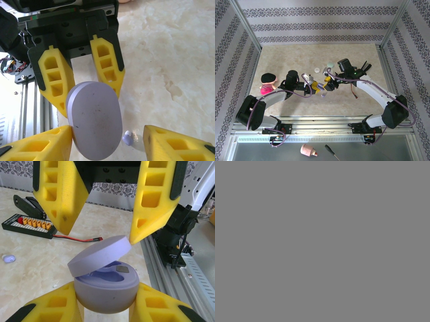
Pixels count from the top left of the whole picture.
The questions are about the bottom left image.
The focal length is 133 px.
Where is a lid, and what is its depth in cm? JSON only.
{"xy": [101, 254], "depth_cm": 6.5}
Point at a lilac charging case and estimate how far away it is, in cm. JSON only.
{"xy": [107, 289], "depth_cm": 6.3}
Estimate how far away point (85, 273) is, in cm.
6.9
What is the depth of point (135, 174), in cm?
12.9
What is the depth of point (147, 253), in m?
0.413
